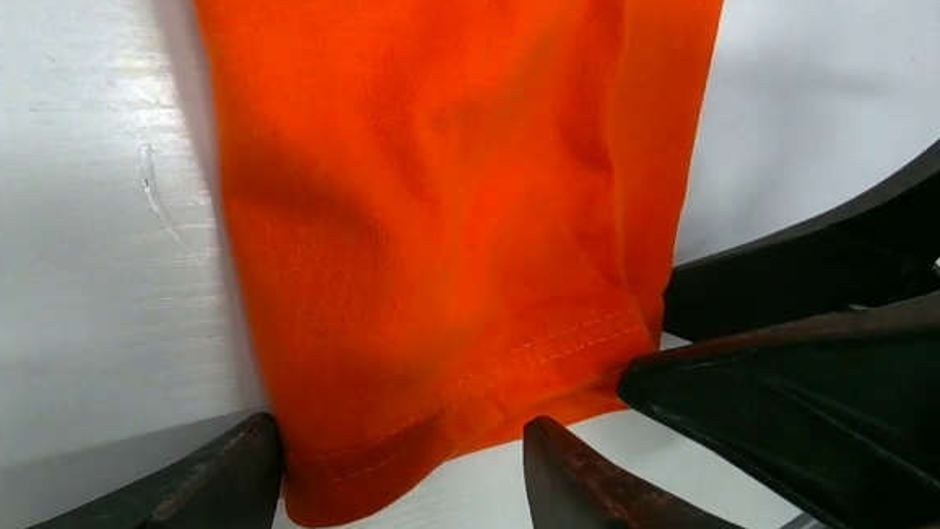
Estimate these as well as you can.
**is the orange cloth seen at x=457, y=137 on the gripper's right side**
yes

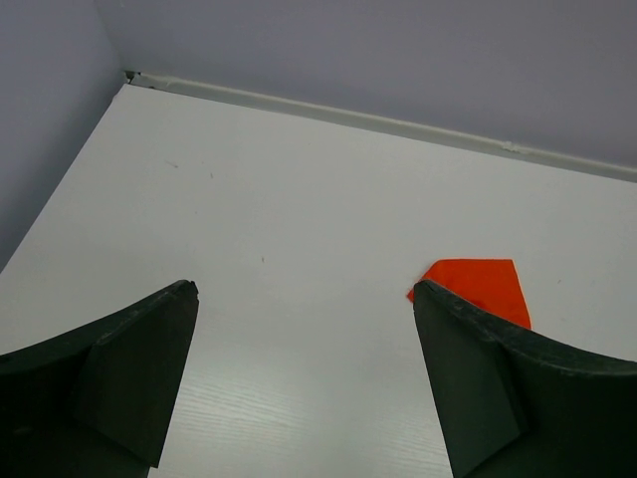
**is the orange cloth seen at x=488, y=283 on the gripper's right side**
yes

